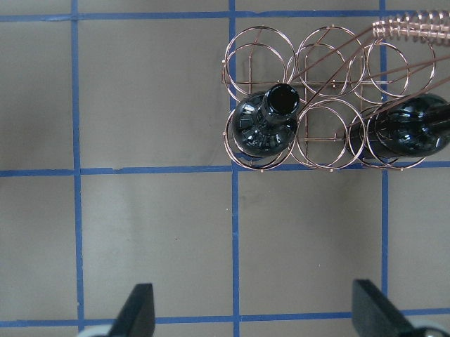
Input: Forward distance along the gripper's pointing direction, fingertips to the coiled handle (mm)?
Output: 38 millimetres
Input: Relative move from jaws to the bottle @ (264, 117) (mm)?
Output: 21 millimetres right, 92 millimetres up, 134 millimetres forward
Input: Looking at the gripper, is the coiled handle off to its left or its right?
Output: right
